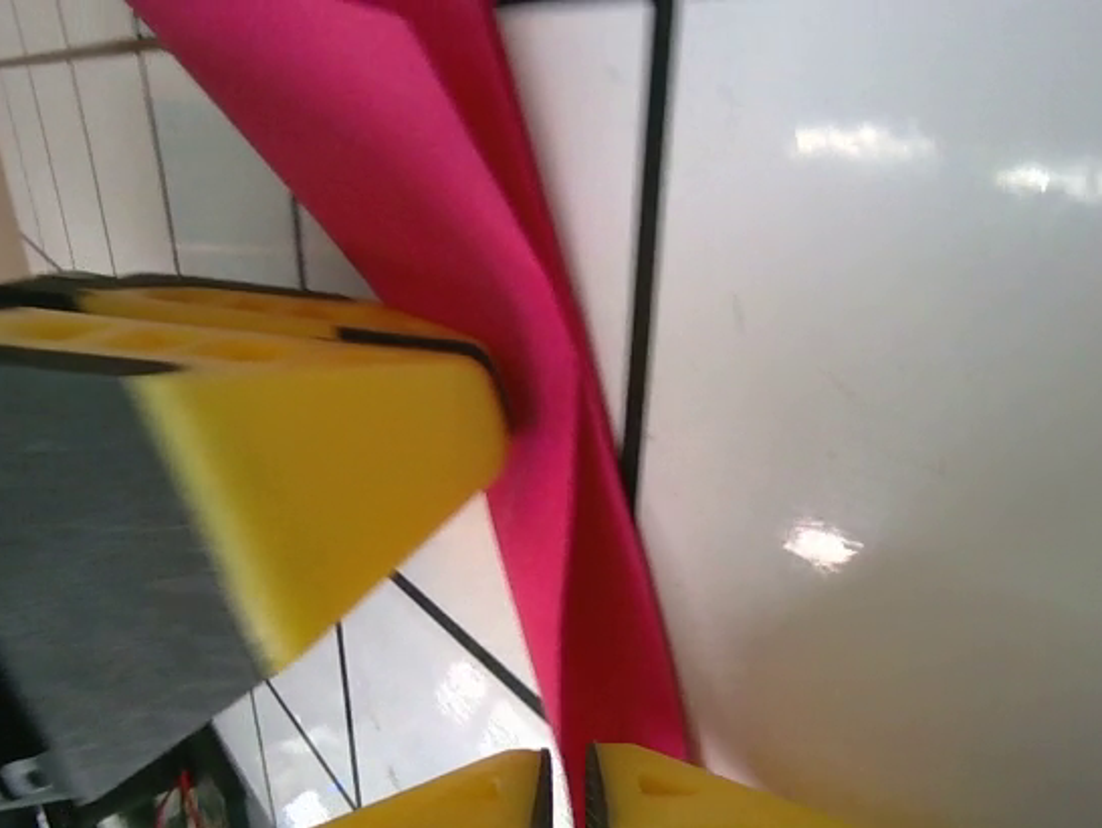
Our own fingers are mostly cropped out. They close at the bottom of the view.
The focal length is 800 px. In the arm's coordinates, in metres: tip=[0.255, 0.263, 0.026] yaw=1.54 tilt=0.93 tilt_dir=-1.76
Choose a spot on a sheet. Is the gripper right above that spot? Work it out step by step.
Sheet: at (422, 182)
Going straight down, the gripper lands at: (660, 739)
Error right in the image ≈ -0.038 m
Error up in the image ≈ 0.068 m
Image right, in the arm's axes = (cos(yaw), sin(yaw)) = (cos(1.54), sin(1.54)) = (0.031, 1.000)
Image up, in the arm's axes = (-sin(yaw), cos(yaw)) = (-1.000, 0.031)
Move = error right × image right + error up × image up = -0.038 × (0.031, 1.000) + 0.068 × (-1.000, 0.031) = (-0.069, -0.036) m
New position = tip + move = (0.255, 0.263) + (-0.069, -0.036) = (0.186, 0.227) m
Distance to move = √((-0.069)² + (-0.036)²) = 0.078 m
Lined up (within 0.02 m)? 0.078 ≥ 0.02, so no
